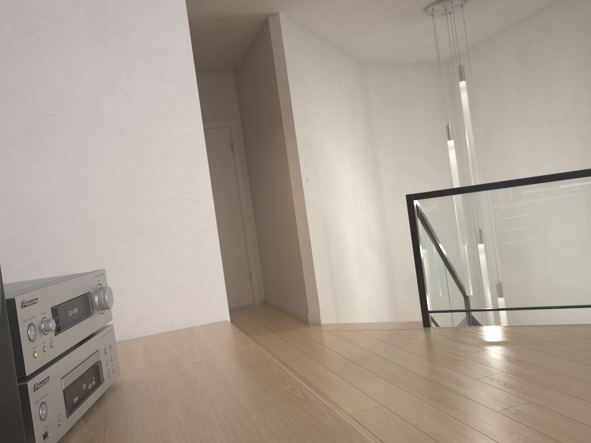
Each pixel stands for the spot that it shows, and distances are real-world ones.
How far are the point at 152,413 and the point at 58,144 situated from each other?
0.68 metres

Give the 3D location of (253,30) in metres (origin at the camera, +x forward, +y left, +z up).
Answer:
(4.71, 0.38, 1.76)

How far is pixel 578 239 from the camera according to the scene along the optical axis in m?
3.35

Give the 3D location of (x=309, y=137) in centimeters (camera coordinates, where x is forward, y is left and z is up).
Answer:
(464, -13, 76)

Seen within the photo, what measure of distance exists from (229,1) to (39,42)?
10.7 ft

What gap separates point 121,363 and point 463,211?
10.4 feet

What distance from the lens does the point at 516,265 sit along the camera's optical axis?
3526 mm

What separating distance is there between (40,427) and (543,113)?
582 centimetres

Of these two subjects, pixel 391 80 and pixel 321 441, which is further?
pixel 391 80

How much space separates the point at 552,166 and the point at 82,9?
5.32 meters

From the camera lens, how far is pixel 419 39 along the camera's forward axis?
18.6 feet

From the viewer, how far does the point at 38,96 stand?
1.07m

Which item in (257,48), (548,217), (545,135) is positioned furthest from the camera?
(545,135)

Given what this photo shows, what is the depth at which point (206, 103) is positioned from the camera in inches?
227

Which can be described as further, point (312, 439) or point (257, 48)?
point (257, 48)

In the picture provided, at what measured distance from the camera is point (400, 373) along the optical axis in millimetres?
2880

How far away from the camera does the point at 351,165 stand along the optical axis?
554cm

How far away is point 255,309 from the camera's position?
559 centimetres

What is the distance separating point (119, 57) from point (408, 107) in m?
5.86

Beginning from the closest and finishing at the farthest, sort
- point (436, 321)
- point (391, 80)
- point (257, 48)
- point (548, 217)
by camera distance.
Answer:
1. point (548, 217)
2. point (436, 321)
3. point (257, 48)
4. point (391, 80)

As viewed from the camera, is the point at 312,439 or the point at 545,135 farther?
the point at 545,135

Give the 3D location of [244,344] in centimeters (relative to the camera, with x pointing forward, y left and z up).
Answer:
(91, 9, -22)

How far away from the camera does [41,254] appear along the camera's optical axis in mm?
1059
